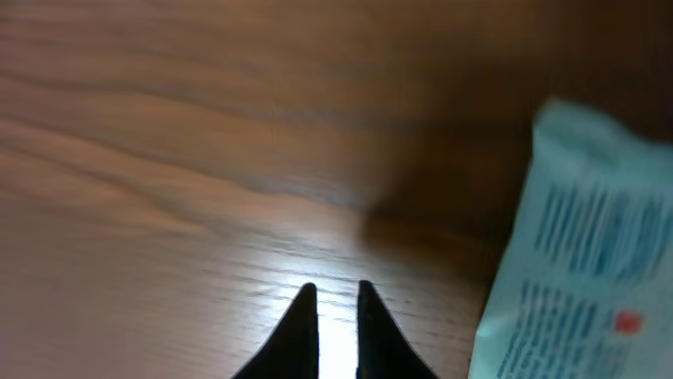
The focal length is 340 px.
Going by depth from the camera, is the point at (x=95, y=53) the nearer one relative to the point at (x=475, y=222)? No.
I want to know how far the point at (x=56, y=57) is from the point at (x=451, y=117). 160 millimetres.
What's farther from the viewpoint: the point at (x=568, y=150) or the point at (x=56, y=57)? The point at (x=56, y=57).
From the viewpoint of this shot, is the point at (x=542, y=362) under 200 millimetres away? Yes.
Give the depth of the point at (x=545, y=314) relative to the camera. 107 millimetres.
How far from the camera would you say the point at (x=451, y=117) is? 109 millimetres.
